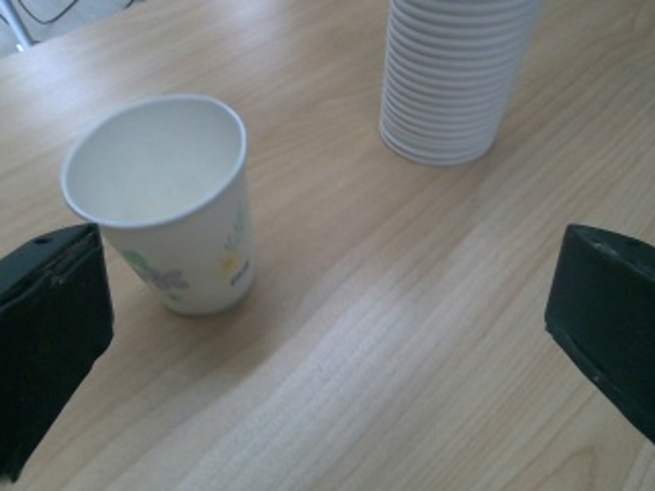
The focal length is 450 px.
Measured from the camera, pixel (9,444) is 2 inches away.
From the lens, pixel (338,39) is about 15 inches away.
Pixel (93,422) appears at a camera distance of 7 inches.
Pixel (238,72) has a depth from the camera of 14 inches.
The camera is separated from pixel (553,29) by 14 inches.
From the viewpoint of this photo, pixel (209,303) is 8 inches away.
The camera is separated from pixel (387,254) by 9 inches.
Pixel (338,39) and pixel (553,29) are 7 inches apart.
